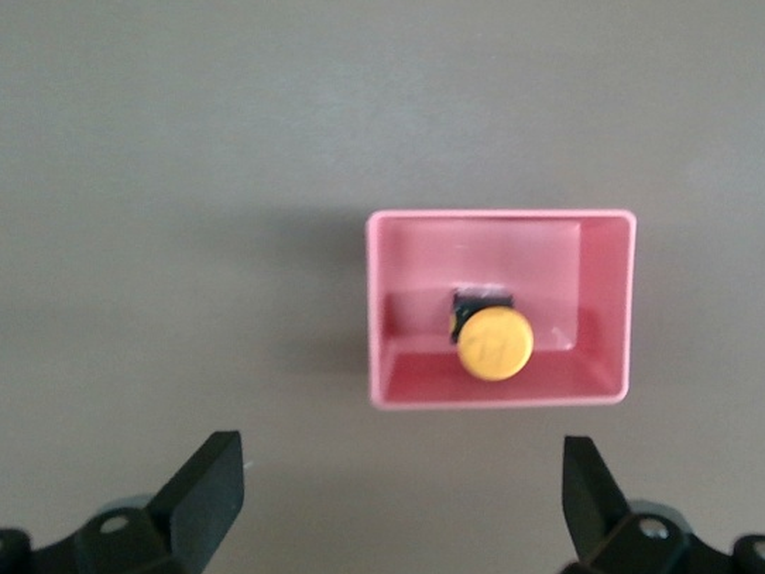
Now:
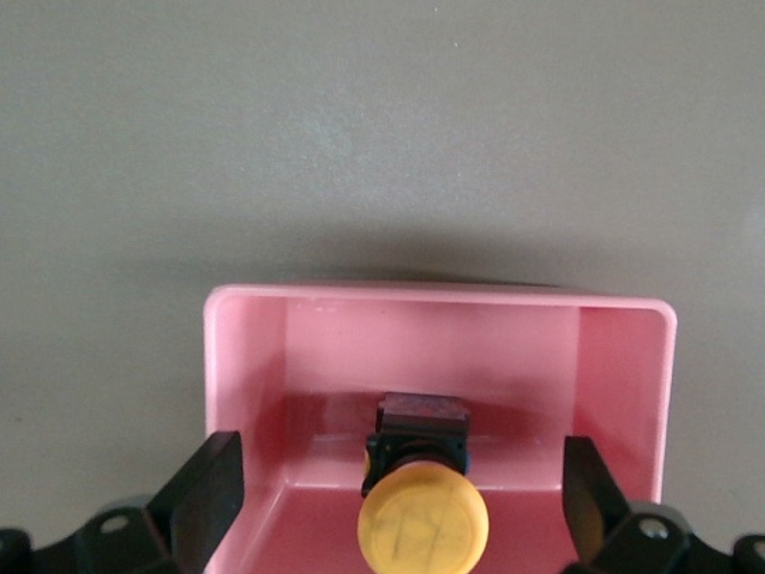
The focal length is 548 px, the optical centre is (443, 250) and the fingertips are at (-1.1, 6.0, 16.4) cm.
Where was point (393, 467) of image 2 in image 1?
[473, 314]
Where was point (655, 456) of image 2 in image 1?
[626, 315]
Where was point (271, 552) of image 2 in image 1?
[397, 379]
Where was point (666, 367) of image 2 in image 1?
[630, 257]
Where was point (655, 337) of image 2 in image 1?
[623, 237]
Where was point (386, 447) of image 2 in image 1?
[465, 311]
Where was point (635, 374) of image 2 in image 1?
[612, 261]
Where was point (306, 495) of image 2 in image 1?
[409, 356]
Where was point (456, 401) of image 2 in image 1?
[503, 289]
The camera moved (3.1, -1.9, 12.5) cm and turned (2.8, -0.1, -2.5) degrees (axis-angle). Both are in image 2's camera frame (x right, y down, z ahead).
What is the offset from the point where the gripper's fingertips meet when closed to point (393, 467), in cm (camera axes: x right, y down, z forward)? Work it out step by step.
Match in image 1: (473, 314)
Lens distortion: small
Without the rotation = (473, 314) rotated by (-2.8, 0.1, 2.5) degrees = (471, 343)
Shift in y = 343 − 467 = -124 px
Pixels from centre = 343 − 250 = 93 px
Depth = (focal length × move down − pixels from centre × move ahead) / shift = (548 × (-1.9) − 93 × 12.5) / (-124) = (-1041.2 − 1162.5) / (-124) = -2203.7 / (-124) = 17.8 cm
Right of the camera = (x − centre x) × depth / focal length = (393 − 443) × 17.8 / 548 = -1.6 cm
Down from the camera = (y − centre y) × depth / focal length = (467 − 250) × 17.8 / 548 = 7.0 cm
From the fingertips = (right, down, depth) − fingertips = (-1.6, 7.0, 17.8) − (-1.1, 6.0, 16.4) = (-0.5, 1.0, 1.4) cm
If I closed now, would that point be between the fingertips? maybe
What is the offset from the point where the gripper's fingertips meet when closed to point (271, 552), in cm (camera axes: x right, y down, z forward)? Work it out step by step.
Match in image 1: (397, 379)
Lens distortion: small
Without the rotation = (397, 379) rotated by (-2.8, 0.1, 2.5) degrees = (391, 405)
Shift in y = 405 − 552 = -147 px
Pixels from centre = 405 − 250 = 155 px
Depth = (focal length × move down − pixels from centre × move ahead) / shift = (548 × (-1.9) − 155 × 12.5) / (-147) = (-1041.2 − 1937.5) / (-147) = -2978.7 / (-147) = 20.3 cm
Right of the camera ≈ -6.5 cm
Down from the camera ≈ 11.3 cm
From the fingertips = (right, down, depth) − fingertips = (-6.5, 11.3, 20.3) − (-1.1, 6.0, 16.4) = (-5.4, 5.3, 3.9) cm
If I closed now, would that point be between the fingertips? no
